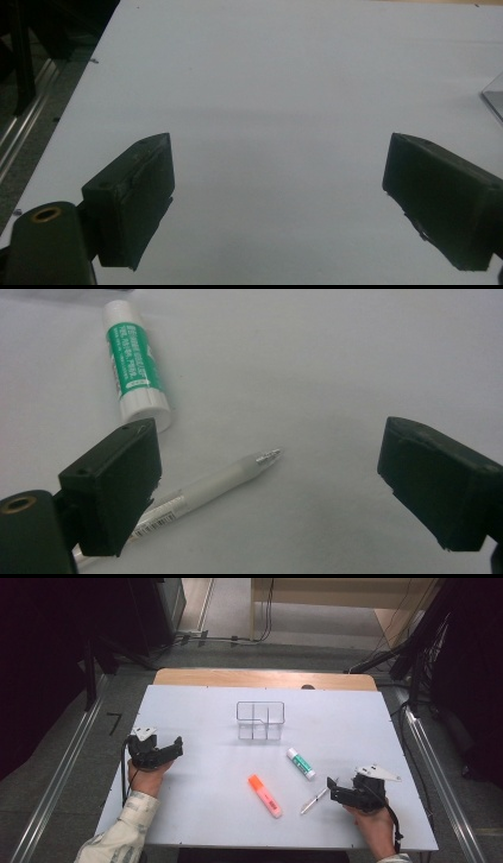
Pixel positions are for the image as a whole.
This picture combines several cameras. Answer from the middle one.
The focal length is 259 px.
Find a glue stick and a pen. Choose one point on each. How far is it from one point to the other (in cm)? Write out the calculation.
Glue stick: at (135, 363), depth ≈ 14.5 cm
Pen: at (202, 487), depth ≈ 12.6 cm
Difference in the image plane ≈ 7.8 cm
Depth difference = 14.5 − 12.6 = 1.9 cm
Distance = √(difference in the image plane² + depth difference²) = √(7.8² + 1.9²) = 8.0 cm
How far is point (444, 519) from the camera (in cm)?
6.9
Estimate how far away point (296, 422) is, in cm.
15.0
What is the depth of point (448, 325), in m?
0.184
